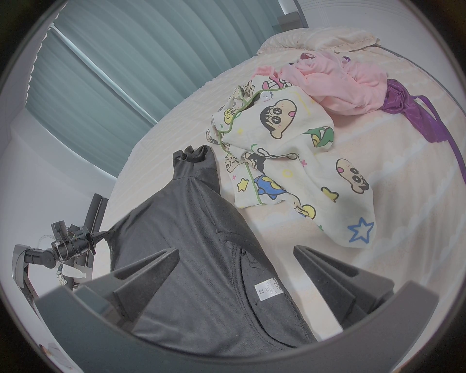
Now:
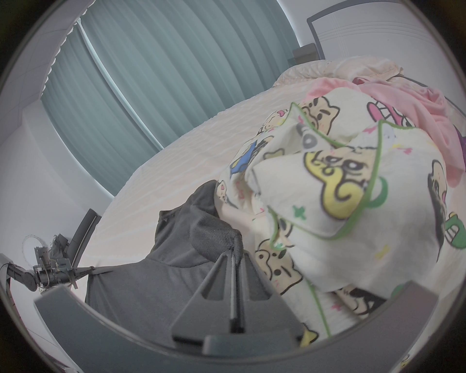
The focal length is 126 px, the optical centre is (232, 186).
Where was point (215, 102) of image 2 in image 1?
[202, 72]
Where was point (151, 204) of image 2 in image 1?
[162, 161]
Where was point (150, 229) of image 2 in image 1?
[165, 173]
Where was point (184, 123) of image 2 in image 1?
[173, 95]
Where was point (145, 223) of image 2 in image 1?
[160, 172]
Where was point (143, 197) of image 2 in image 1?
[152, 160]
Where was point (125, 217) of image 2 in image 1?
[139, 179]
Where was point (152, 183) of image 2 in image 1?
[157, 149]
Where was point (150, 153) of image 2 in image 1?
[144, 129]
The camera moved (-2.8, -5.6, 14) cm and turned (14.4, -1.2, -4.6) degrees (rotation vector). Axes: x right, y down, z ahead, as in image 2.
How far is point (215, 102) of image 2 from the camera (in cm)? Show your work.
Same point in image 1: (202, 72)
Lens distortion: too large to triangulate
Depth by eye: about 107.8 cm
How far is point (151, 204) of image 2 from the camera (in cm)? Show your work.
Same point in image 1: (162, 161)
Lens distortion: too large to triangulate
Depth by eye: about 31.4 cm
